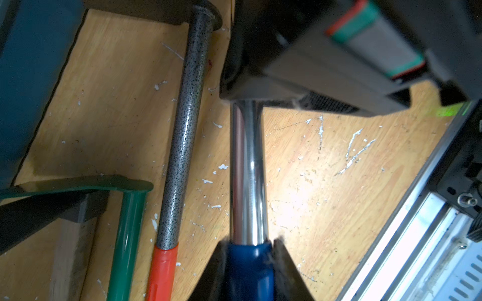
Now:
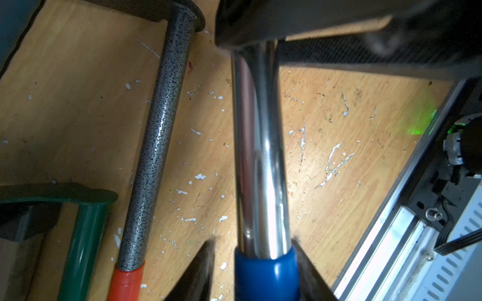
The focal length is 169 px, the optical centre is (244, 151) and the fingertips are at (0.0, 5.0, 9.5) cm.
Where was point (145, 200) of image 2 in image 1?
[177, 188]
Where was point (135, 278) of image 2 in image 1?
[172, 256]
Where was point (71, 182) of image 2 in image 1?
[115, 174]
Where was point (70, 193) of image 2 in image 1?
[115, 183]
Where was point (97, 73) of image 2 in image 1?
[131, 77]
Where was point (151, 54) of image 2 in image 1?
[175, 56]
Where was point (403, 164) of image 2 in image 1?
[432, 148]
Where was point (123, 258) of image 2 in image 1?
[161, 238]
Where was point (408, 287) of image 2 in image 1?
[438, 275]
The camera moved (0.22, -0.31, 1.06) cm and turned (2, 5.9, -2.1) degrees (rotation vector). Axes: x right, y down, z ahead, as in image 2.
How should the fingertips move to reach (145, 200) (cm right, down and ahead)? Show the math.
Same point in image 1: (177, 188)
Lens distortion: small
Corrected for the turn = (177, 188) rotated by (-2, -5.9, 2.1) degrees = (154, 193)
Shift in x = 154 - 145 = 9 px, too small to triangulate
Estimated depth ~ 15.4 cm
Right of the camera ~ -9.0 cm
Down from the camera ~ 4.2 cm
From the fingertips = (right, down, depth) - fingertips = (-9.0, 4.2, 15.4) - (0.0, 5.0, 9.5) = (-9.0, -0.8, 5.9) cm
Would closing now pinch that exact spot? no
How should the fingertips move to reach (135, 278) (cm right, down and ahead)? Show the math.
Same point in image 1: (172, 256)
Lens distortion: small
Corrected for the turn = (172, 256) rotated by (-2, -5.9, 2.1) degrees = (144, 267)
Shift in y = 267 - 278 = -11 px
Pixels from centre = 267 - 151 = 116 px
Depth = (focal length * move down - pixels from centre * move ahead) / shift = (169 * (-0.31) - 116 * 1.06) / (-11) = (-52.39 - 122.96) / (-11) = -175.35 / (-11) = 15.9 cm
Right of the camera ~ -10.3 cm
Down from the camera ~ 11.2 cm
From the fingertips = (right, down, depth) - fingertips = (-10.3, 11.2, 15.9) - (0.0, 5.0, 9.5) = (-10.3, 6.2, 6.4) cm
Would closing now pinch that exact spot? no
